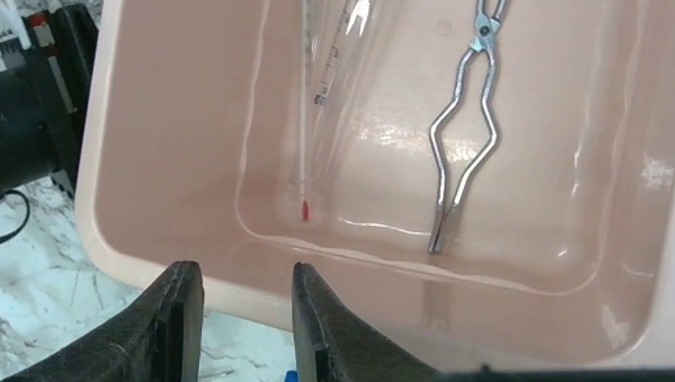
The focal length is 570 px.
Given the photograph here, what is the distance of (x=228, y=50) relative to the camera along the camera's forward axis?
28.8 cm

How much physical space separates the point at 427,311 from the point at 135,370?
143 mm

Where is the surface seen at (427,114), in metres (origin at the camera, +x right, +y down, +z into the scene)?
(0.048, -0.041, 0.320)

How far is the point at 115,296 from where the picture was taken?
0.393 m

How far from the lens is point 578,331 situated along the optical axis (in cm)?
19.3

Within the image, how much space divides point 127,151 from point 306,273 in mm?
136

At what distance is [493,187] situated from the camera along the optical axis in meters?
0.307

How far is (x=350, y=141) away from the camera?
1.093 feet

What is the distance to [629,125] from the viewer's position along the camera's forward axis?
0.850 feet

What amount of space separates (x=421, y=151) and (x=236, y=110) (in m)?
0.103

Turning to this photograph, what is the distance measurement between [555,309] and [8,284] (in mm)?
406

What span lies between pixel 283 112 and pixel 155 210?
112 millimetres

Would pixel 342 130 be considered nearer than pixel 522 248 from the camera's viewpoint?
No

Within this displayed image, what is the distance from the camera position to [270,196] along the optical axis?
1.095 feet

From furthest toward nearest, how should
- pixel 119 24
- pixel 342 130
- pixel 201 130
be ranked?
pixel 342 130, pixel 201 130, pixel 119 24

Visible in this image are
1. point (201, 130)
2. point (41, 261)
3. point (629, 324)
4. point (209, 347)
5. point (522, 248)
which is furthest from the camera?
point (41, 261)

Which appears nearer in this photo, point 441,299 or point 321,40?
point 441,299

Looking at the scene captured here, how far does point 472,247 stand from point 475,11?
125 mm

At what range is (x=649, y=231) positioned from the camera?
0.537 feet

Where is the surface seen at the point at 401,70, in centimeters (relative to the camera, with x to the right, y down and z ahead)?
(3.5, -6.7, 32.5)

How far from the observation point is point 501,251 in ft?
1.002

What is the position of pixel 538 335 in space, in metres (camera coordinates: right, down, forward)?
(0.064, 0.047, 0.192)

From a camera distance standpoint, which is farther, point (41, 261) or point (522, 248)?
point (41, 261)
